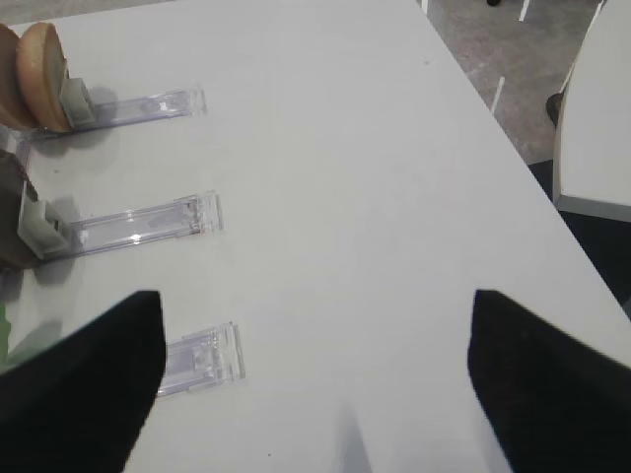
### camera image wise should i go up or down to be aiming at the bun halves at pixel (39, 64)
Up, in the camera frame.

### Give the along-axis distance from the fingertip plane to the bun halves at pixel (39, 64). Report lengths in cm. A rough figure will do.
Close to 28 cm.

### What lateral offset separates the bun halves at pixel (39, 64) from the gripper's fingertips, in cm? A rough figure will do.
21 cm left to line up with the bun halves at pixel (39, 64).

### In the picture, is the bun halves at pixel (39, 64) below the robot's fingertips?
No.

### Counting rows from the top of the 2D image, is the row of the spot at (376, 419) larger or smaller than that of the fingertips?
The row number is larger for the spot at (376, 419).

